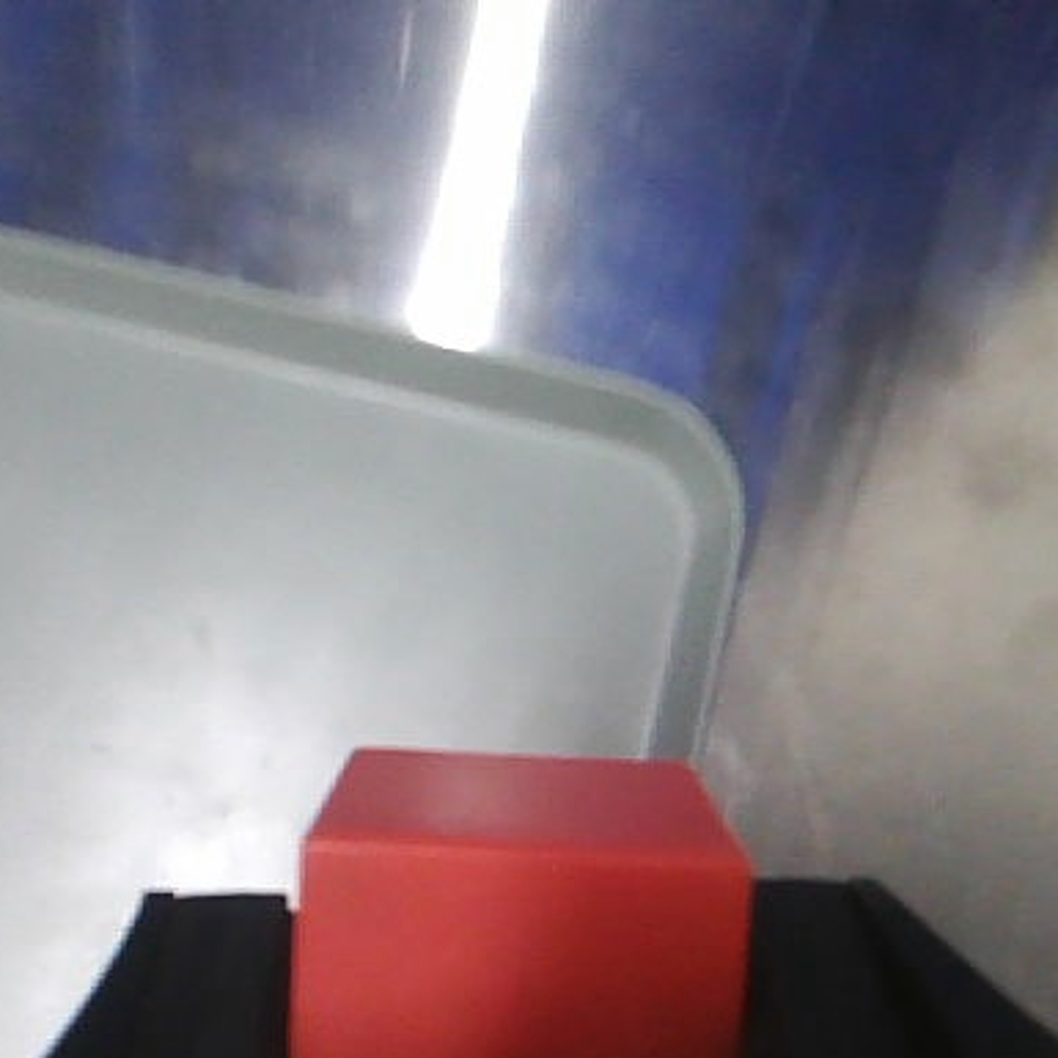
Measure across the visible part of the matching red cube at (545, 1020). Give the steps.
Real span ≈ 3.4 cm
Edge pixels: (291, 1006), (741, 1031)
Span in the image = √((741 - 291)² + (1031 - 1006)²) = 451 px
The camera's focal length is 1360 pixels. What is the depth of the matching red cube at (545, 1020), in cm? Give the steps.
Depth = focal length × real span / span in the image = 1360 × 3.4 / 451 = 10.3 cm
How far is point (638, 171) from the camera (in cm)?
35.4
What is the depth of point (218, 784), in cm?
31.1
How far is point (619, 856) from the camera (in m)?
0.104
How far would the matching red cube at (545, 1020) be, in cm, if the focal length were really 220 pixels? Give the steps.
Depth = focal length × real span / span in the image = 220 × 3.4 / 451 = 1.7 cm
